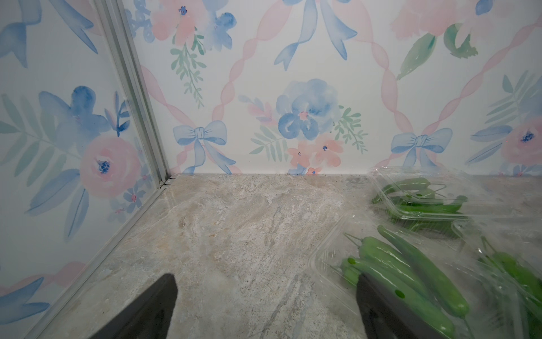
1. Is the fingertip distance to the container at (490, 310) shorter than 60 centimetres?
yes
